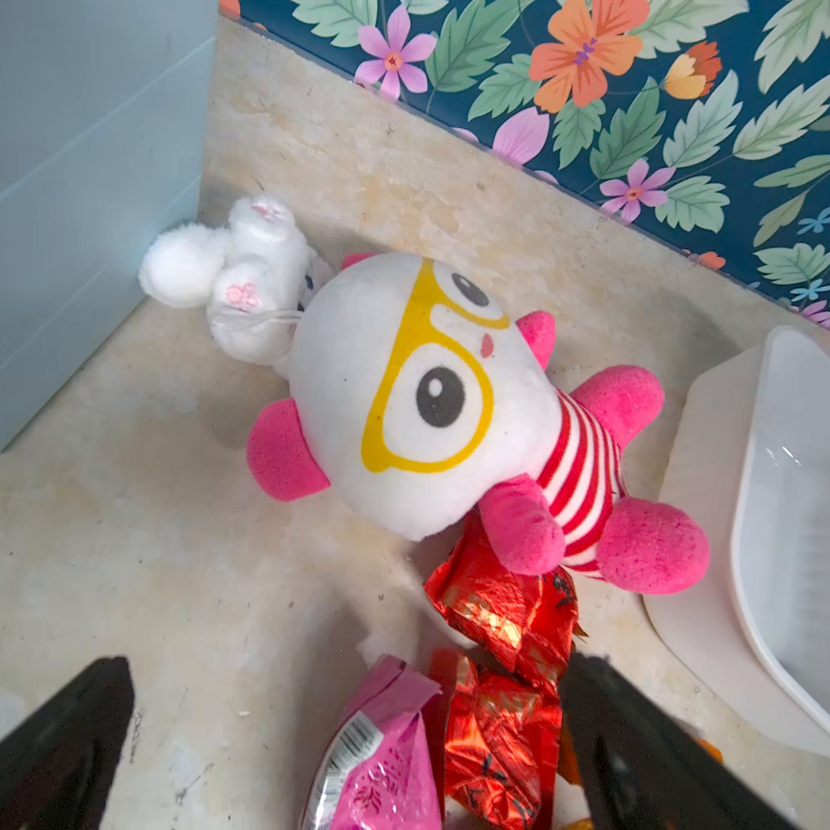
How far ahead of your fingertips is the pink tea bag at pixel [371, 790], counting only the way the gripper faces in mm?
Answer:
30 millimeters
the plush doll at pixel [247, 269] relative to the jaws, all three axes please
1. left: 48 millimeters; up: 51 millimeters; forward: 142 millimeters
2. right: 48 millimeters; up: 51 millimeters; forward: 142 millimeters
3. left: 48 millimeters; down: 51 millimeters; forward: 142 millimeters
4. right: 48 millimeters; down: 51 millimeters; forward: 142 millimeters
Answer:
1
What left-right and up-down translation of the end effector aligns it with the pink tea bag, leaving depth alone?
1. right: 5 millimeters; up: 101 millimeters
2. right: 5 millimeters; down: 101 millimeters
Answer:
2
What is the Euclidean distance from the gripper fingertips to the red sachet at pixel [514, 612]?
1. 143 millimeters
2. 73 millimeters
3. 279 millimeters
Answer:
1
